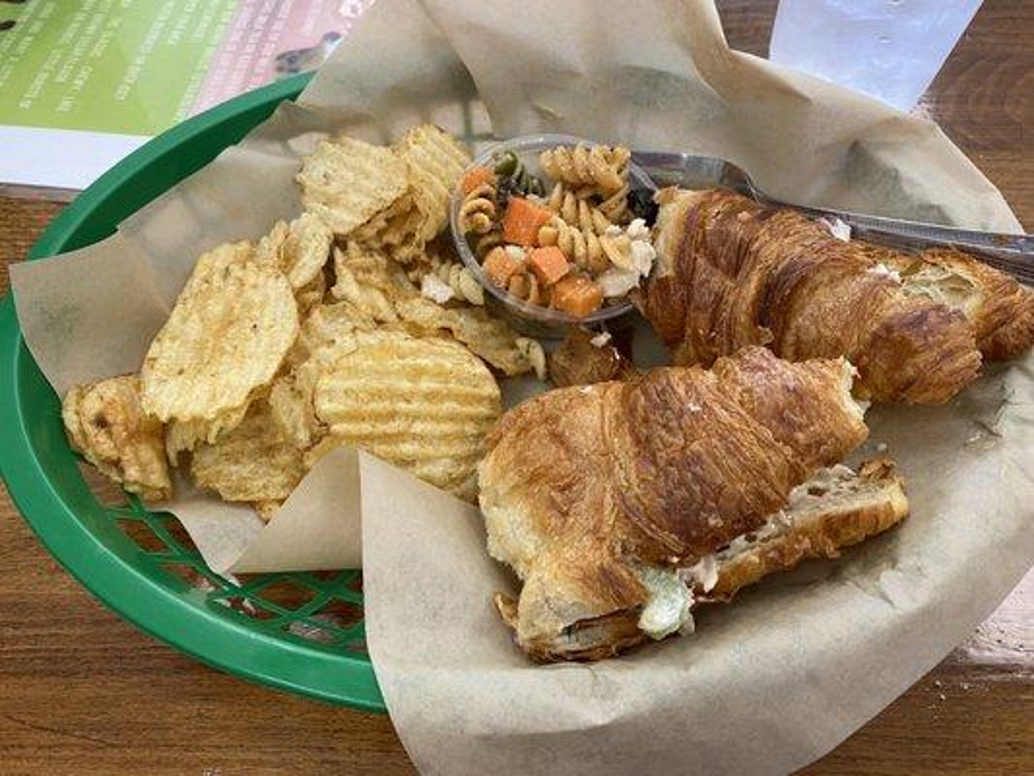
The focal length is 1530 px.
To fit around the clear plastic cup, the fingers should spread 7.4 cm.
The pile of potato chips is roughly 14.2 cm across.
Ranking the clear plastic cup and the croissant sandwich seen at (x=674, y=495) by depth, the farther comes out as the clear plastic cup.
